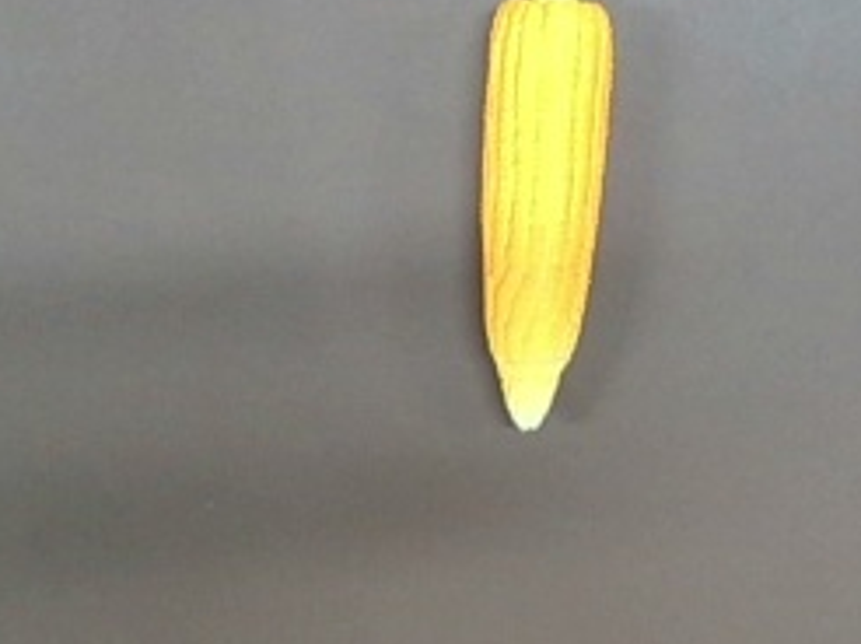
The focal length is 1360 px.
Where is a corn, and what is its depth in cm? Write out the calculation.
Location: (544, 141)
Endpoints: (484, 172), (599, 180)
Span in the image = sqrt((599 - 484)**2 + (180 - 172)**2) = 115 px
True span ~ 4.7 cm
Depth = focal length * true span / span in the image = 1360 * 4.7 / 115 = 55.6 cm
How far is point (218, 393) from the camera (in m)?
0.612
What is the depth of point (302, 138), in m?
0.587
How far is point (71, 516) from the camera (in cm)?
62.8
